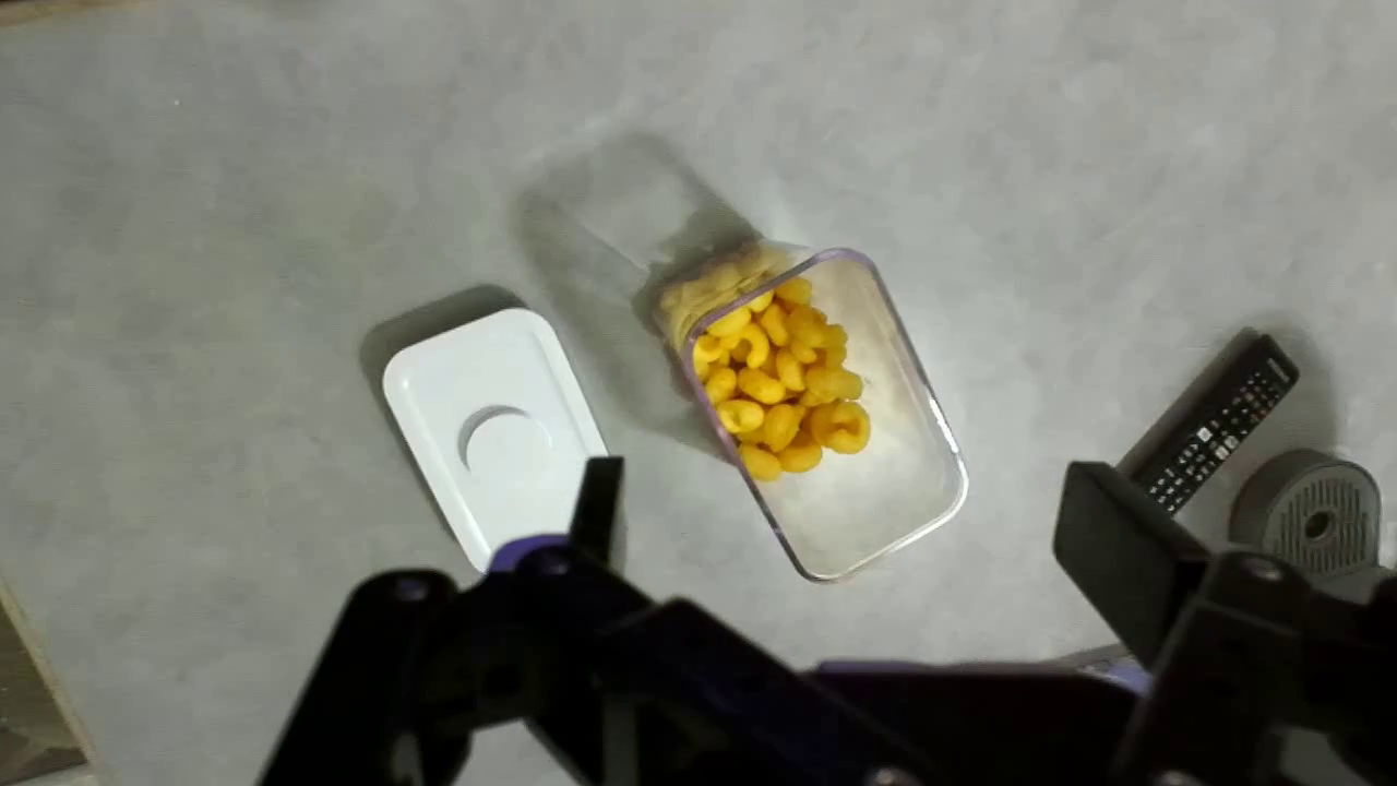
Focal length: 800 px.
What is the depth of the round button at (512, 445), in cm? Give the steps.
Physical size: about 5.5 cm
Edges: (462, 445), (551, 445)
Apparent size = 551 - 462 = 89 px
Depth = focal length * physical size / apparent size = 800 * 5.5 / 89 = 49.4 cm
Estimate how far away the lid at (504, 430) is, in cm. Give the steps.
Physical size: about 10.7 cm
Edges: (422, 470), (581, 394)
Apparent size = sqrt((581 - 422)^2 + (470 - 394)^2) = 176 px
Depth = focal length * physical size / apparent size = 800 * 10.7 / 176 = 48.6 cm
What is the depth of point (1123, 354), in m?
0.593
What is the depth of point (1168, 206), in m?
0.569
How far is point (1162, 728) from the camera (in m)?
0.076
